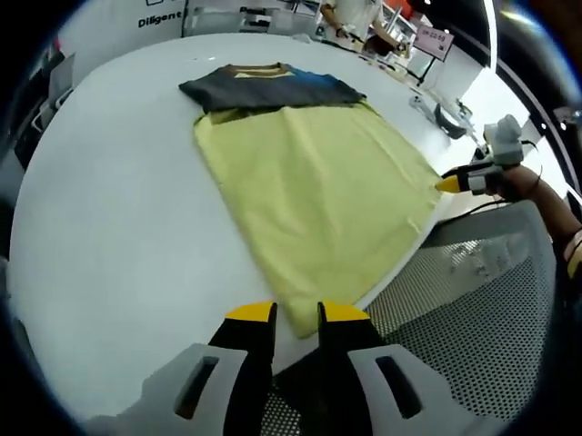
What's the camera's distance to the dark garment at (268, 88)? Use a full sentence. The photo places the dark garment at (268, 88) at a depth of 263 millimeters.
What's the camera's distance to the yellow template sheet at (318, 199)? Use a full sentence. The photo places the yellow template sheet at (318, 199) at a depth of 177 millimeters.
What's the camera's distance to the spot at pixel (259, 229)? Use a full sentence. The photo places the spot at pixel (259, 229) at a depth of 147 millimeters.
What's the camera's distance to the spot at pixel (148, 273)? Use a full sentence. The photo places the spot at pixel (148, 273) at a depth of 109 millimeters.
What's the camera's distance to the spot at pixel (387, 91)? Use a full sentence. The photo places the spot at pixel (387, 91) at a depth of 534 millimeters.
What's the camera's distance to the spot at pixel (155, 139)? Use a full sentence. The photo places the spot at pixel (155, 139) at a depth of 166 millimeters.
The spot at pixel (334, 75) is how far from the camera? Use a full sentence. The distance between the camera and the spot at pixel (334, 75) comes out to 424 millimeters.
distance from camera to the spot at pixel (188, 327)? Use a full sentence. From the look of it, the spot at pixel (188, 327) is 102 millimeters from the camera.
